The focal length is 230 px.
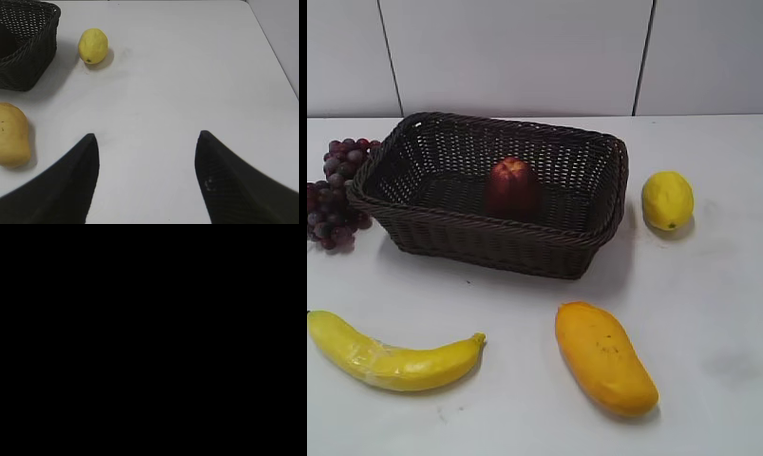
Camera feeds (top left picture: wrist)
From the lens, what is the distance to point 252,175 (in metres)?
0.079

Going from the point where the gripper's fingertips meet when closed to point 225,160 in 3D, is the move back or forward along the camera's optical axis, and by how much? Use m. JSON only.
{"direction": "back", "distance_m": 0.033}

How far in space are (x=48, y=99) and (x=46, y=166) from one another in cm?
13.2

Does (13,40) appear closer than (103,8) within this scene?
Yes

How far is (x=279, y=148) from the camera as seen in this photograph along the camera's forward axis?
1.165ft

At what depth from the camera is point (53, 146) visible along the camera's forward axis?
360 mm

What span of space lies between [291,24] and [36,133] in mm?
511

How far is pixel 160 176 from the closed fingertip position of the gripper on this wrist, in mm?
223

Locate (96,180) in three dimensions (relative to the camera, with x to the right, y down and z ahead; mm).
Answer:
(-27, 38, 115)

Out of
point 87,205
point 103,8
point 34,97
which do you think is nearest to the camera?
point 87,205

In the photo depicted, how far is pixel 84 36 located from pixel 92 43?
2.4cm

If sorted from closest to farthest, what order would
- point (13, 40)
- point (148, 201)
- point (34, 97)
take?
1. point (148, 201)
2. point (34, 97)
3. point (13, 40)

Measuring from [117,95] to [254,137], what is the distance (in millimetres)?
244

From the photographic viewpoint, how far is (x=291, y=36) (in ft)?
1.490

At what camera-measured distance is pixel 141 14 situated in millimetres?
583

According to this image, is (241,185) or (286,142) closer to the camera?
(241,185)

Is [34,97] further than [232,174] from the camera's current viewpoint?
Yes

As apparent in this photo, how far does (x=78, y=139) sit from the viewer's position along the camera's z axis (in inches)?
14.47

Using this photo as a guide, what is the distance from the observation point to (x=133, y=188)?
320 millimetres

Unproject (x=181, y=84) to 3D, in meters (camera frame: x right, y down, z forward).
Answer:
(0.060, -0.037, 0.438)

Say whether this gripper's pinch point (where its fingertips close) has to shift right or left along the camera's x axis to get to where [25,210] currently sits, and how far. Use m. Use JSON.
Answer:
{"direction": "left", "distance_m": 0.032}

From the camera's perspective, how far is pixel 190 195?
31.3cm

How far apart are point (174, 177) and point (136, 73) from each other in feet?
0.717

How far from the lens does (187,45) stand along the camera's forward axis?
0.508 metres

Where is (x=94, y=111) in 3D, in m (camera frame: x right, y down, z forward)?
(-0.098, 0.014, 0.401)

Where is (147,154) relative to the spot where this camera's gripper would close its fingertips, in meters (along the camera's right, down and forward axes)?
(-0.004, 0.053, 0.229)
